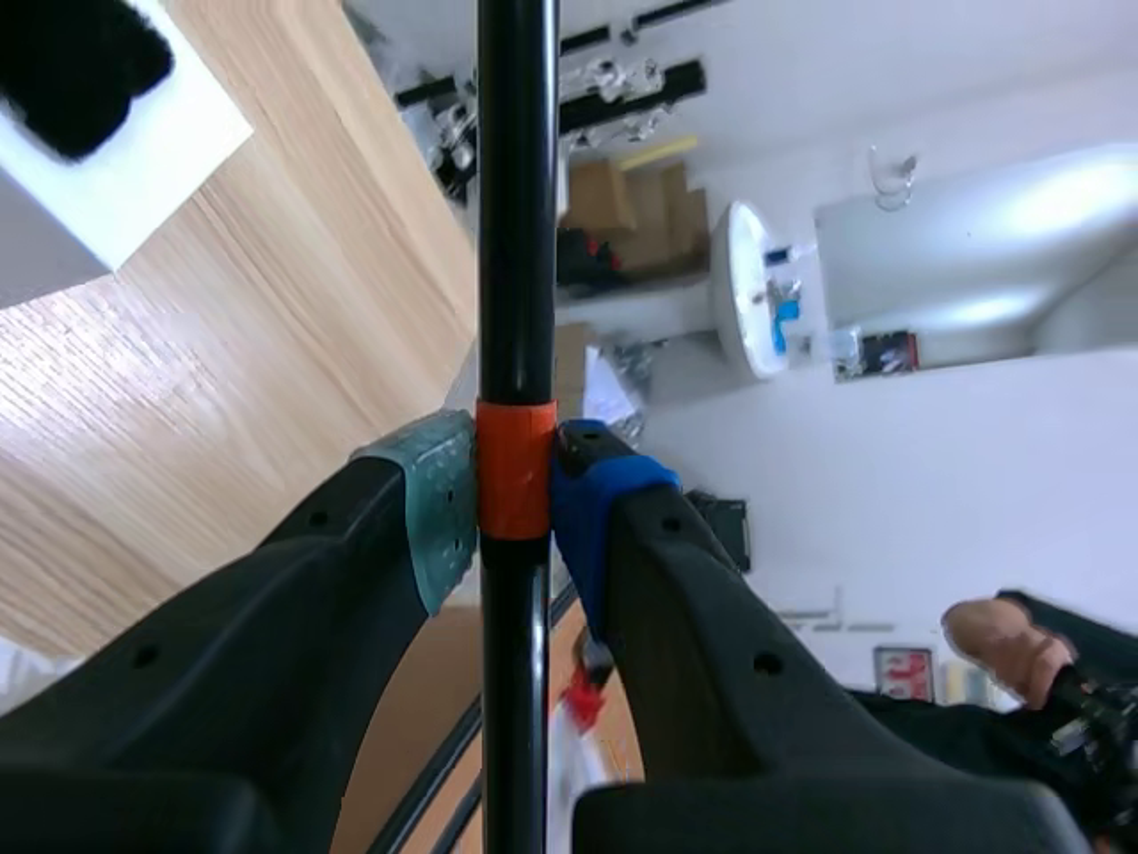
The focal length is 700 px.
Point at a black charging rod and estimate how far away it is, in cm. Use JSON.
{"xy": [514, 214], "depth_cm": 9.7}
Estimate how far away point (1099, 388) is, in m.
1.950
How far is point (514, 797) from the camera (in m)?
0.122
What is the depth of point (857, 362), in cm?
226.4
